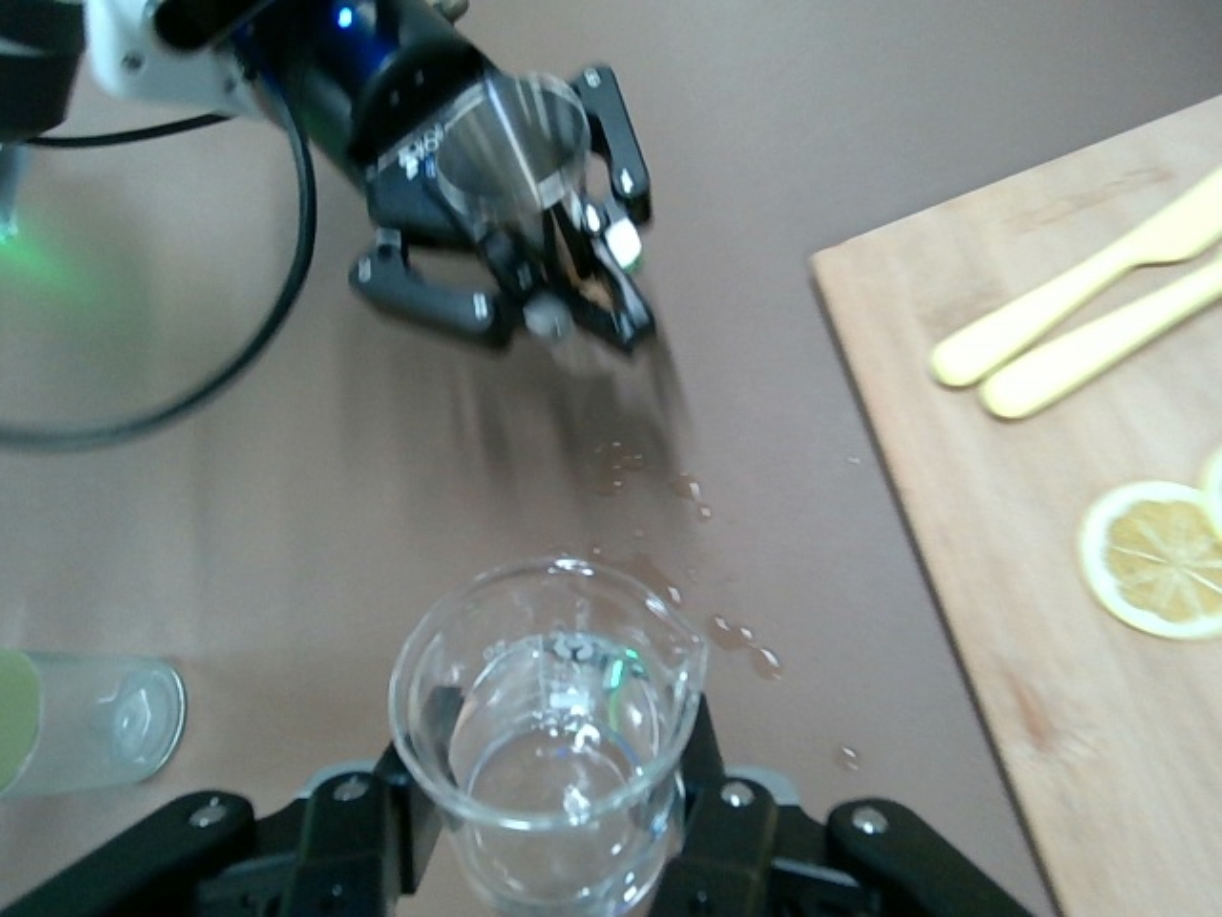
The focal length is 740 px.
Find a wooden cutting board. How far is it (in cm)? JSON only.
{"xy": [953, 497], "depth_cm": 30.8}
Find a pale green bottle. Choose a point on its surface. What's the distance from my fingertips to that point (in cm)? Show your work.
Where the fingertips would meet: at (566, 730), depth: about 16.4 cm
Pale green bottle: at (79, 723), depth: about 37.1 cm
Forward = object depth - fingertip depth = 37.1 - 16.4 = 20.7 cm
Right of the fingertips: about -26.1 cm
Down from the fingertips: about 7.3 cm
Straight-line distance = sqrt(forward^2 + right^2 + down^2) = sqrt(20.7^2 + (-26.1)^2 + 7.3^2) = 34.1 cm
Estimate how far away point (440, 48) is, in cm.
23.9
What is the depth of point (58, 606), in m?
0.481
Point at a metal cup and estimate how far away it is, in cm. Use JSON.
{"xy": [516, 153], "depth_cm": 23.3}
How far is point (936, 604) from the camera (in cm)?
31.5
